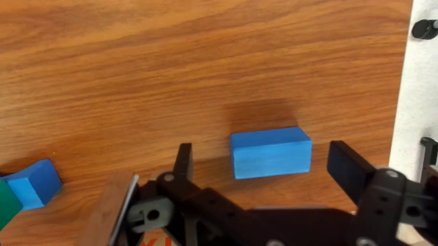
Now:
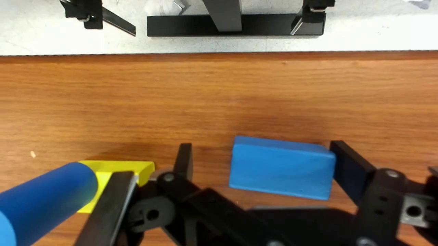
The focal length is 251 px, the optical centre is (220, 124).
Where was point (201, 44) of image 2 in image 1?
out of view
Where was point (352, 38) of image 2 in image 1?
out of view
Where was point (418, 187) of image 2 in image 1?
on the gripper
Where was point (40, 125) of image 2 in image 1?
out of view
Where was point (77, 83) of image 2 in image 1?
out of view
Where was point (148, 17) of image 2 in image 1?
out of view
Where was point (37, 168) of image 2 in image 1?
out of view
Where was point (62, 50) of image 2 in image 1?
out of view
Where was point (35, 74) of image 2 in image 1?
out of view
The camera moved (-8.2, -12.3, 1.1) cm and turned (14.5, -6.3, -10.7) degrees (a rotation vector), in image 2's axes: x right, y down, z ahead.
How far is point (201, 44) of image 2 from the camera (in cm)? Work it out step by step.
Match in image 1: out of view, so can't triangulate
Depth by eye ~ 92.9 cm
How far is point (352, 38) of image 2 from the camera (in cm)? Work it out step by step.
Match in image 1: out of view, so can't triangulate
Depth by eye ~ 84.1 cm
